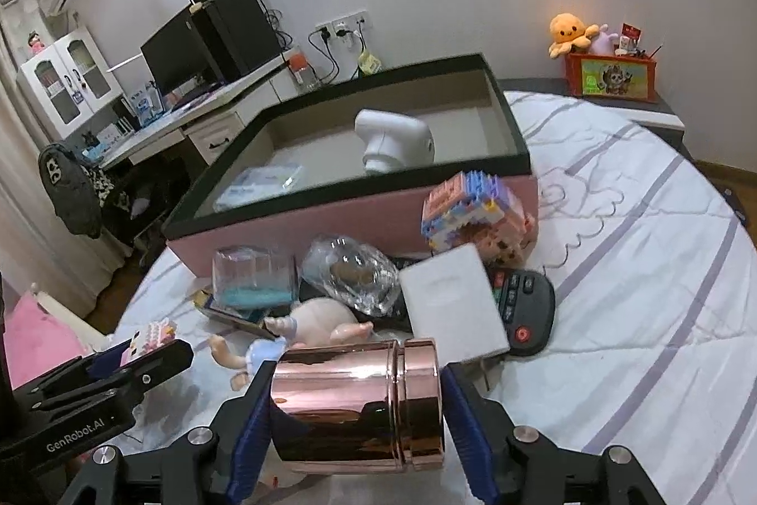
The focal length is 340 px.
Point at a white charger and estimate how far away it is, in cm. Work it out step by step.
Position in the image: (451, 307)
Edges: (410, 322), (493, 296)
Span in pixels = √((493 − 410)² + (322 − 296)²) = 87 px
True span ≈ 3.7 cm
Distance from the camera = focal length × true span ÷ span in pixels = 340 × 3.7 ÷ 87 = 14.5 cm
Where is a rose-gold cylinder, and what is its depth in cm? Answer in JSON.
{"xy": [353, 408], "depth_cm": 9.5}
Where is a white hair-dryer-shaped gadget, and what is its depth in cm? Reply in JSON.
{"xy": [399, 141], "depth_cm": 22.9}
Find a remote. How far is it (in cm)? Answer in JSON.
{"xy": [523, 294], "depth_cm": 15.5}
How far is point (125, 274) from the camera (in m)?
2.057
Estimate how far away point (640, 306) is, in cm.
13.1
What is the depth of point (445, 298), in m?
0.144
